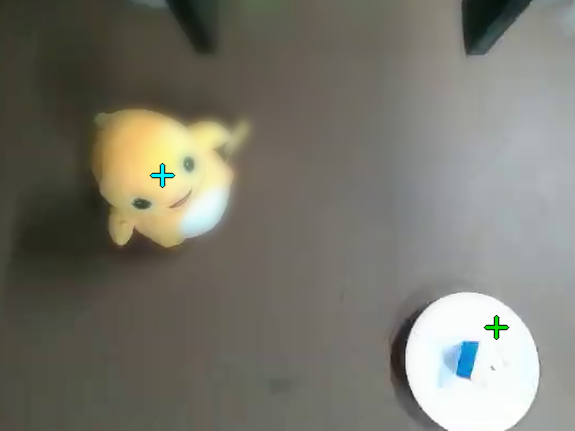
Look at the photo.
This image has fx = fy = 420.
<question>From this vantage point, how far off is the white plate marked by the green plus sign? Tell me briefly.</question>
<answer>The white plate marked by the green plus sign sits about 0.579m away.</answer>
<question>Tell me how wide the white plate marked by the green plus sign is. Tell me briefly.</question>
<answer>I'd estimate 0.190m.</answer>
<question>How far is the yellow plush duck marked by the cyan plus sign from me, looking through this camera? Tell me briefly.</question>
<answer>0.403m, roughly.</answer>
